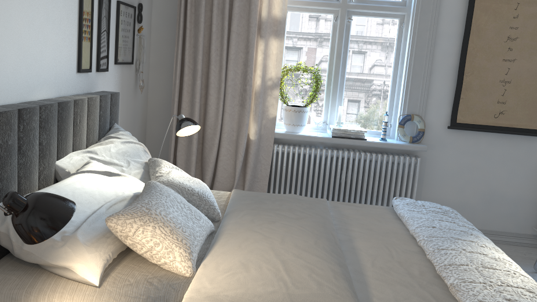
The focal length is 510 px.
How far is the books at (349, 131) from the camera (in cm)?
411.6
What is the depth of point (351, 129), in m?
4.104
